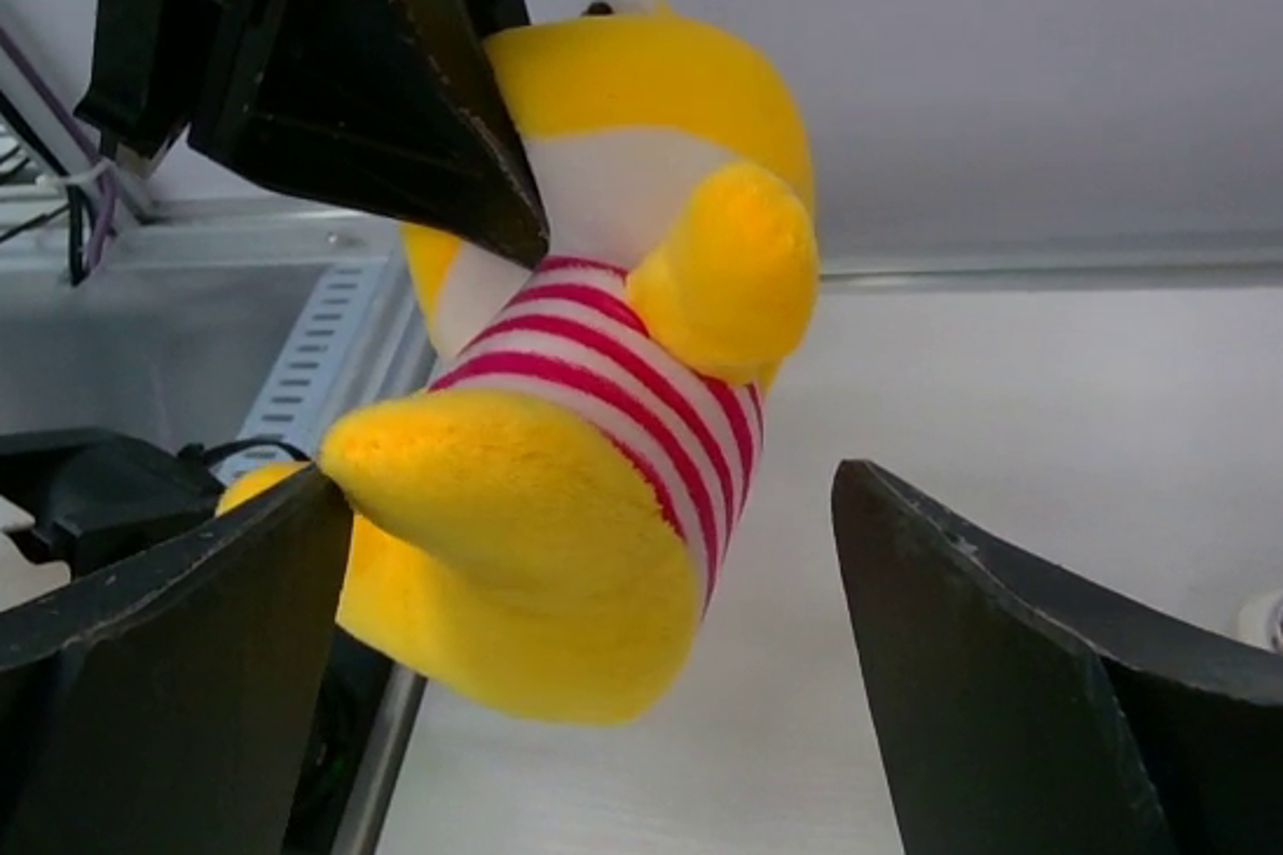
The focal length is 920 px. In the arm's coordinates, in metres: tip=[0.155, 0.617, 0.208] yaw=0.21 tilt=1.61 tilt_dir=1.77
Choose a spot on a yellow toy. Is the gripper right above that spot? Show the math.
Yellow toy: at (551, 500)
Spot straight below the gripper: (592, 481)
Offset right in the picture ≈ -0.006 m
Offset up in the picture ≈ -0.007 m
Picture right, in the arm's axes = (cos(yaw), sin(yaw)) = (cos(0.21), sin(0.21)) = (0.978, 0.208)
Picture up, in the arm's axes = (-sin(yaw), cos(yaw)) = (-0.208, 0.978)
Move = offset right × picture right + offset up × picture up = -0.006 × (0.978, 0.208) + (-0.007) × (-0.208, 0.978) = (-0.004, -0.008) m
Goal = tip + move = (0.155, 0.617) + (-0.004, -0.008) = (0.151, 0.609) m
Distance to move = √((-0.004)² + (-0.008)²) = 0.009 m
Lined up (within 0.02 m)? 0.009 < 0.02, so yes
